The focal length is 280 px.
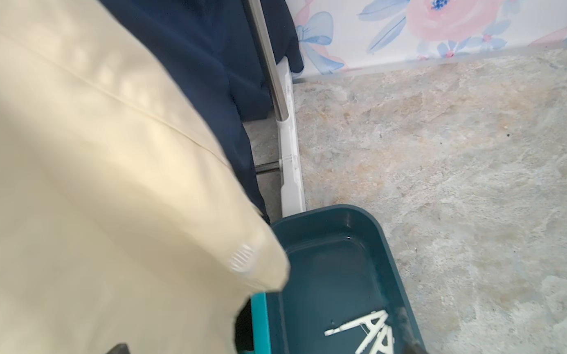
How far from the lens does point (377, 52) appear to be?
1.954 ft

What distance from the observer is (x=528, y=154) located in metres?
0.420

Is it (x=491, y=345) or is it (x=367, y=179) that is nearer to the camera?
(x=491, y=345)

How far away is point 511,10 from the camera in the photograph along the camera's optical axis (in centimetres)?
51.2

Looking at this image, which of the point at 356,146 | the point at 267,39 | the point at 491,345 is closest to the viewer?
the point at 491,345

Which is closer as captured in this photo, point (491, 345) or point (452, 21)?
point (491, 345)

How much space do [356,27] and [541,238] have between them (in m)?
0.442

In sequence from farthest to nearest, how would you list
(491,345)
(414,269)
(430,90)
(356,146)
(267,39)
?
(430,90), (356,146), (267,39), (414,269), (491,345)

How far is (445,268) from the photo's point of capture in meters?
0.355

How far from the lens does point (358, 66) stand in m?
0.615

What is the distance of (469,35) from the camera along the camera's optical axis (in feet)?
1.804

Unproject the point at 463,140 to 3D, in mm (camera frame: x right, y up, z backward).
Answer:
(284, 51, -454)

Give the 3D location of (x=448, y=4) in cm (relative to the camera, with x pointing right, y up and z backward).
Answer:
(28.6, 27.7, -51.9)

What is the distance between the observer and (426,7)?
20.79 inches

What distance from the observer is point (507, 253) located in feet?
1.152

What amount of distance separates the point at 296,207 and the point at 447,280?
21.4 cm

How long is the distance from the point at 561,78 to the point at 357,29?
342 millimetres

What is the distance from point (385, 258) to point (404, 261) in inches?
2.42

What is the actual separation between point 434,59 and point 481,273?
40.1 centimetres

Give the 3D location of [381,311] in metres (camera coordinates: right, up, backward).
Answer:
(0.121, -0.156, -0.333)

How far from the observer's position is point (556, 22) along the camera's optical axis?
513 millimetres

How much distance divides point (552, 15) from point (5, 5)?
0.712 m

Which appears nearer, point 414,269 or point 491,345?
point 491,345
